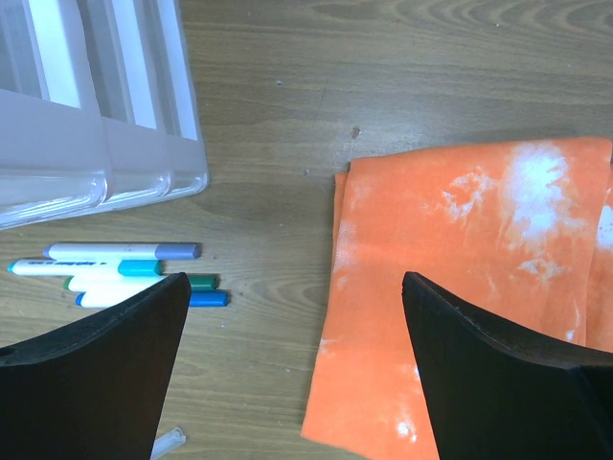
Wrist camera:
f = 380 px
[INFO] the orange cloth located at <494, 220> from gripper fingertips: 6 inches.
